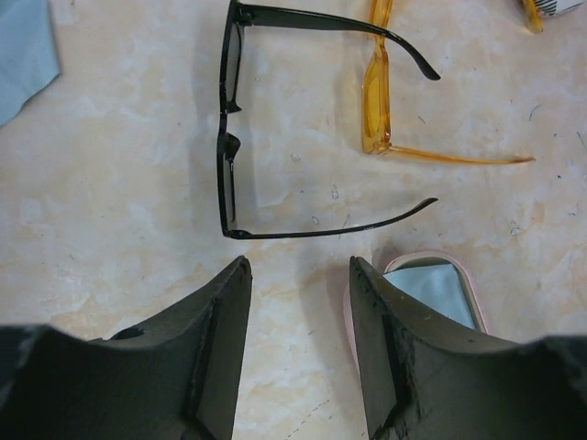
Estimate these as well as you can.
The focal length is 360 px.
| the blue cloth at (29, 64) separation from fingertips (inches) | 9 |
